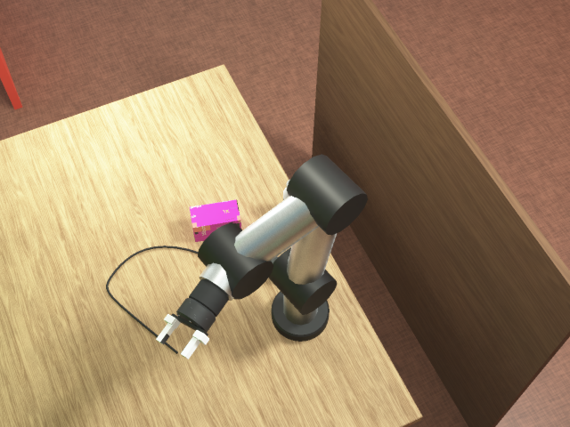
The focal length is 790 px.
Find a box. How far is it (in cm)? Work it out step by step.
Location: (213, 217)
Edges: (193, 224), (239, 216)
Size in the image = sqrt((239 - 193)**2 + (224 - 216)**2) = 47 px
True size ~ 11.7 cm
Distance = focal length * true size / size in the image = 790 * 11.7 / 47 = 196.7 cm
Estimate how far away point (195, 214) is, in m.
1.98
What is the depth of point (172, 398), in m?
1.81
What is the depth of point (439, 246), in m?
2.17
